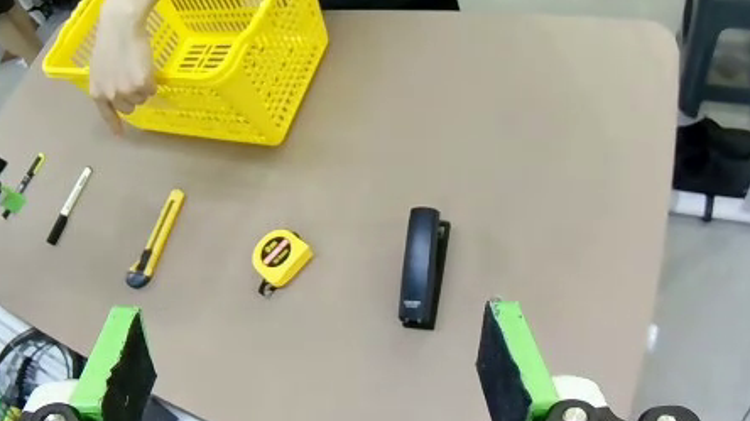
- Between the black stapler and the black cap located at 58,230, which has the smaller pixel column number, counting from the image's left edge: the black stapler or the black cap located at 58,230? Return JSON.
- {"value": "the black cap"}
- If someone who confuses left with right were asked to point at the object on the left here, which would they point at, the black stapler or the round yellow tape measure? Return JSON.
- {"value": "the black stapler"}
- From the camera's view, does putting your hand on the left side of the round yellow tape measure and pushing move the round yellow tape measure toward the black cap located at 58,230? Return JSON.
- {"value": "no"}
